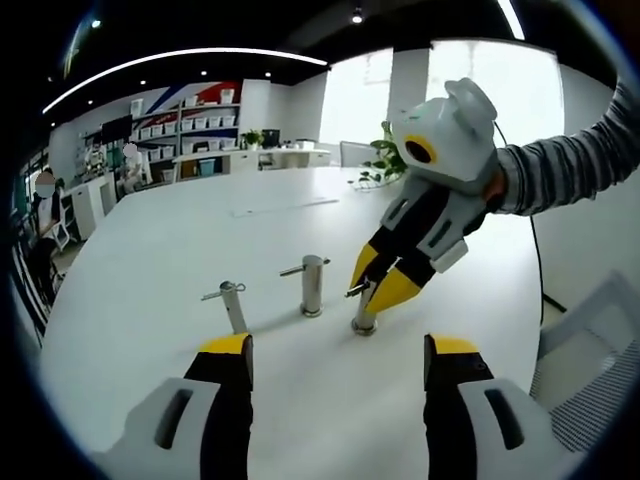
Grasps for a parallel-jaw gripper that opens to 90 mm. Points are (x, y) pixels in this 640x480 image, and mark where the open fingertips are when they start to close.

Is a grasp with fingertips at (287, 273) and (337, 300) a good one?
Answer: Yes

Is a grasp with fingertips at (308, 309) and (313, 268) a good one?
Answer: Yes

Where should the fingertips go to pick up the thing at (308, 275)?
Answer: [[261, 293], [340, 275]]

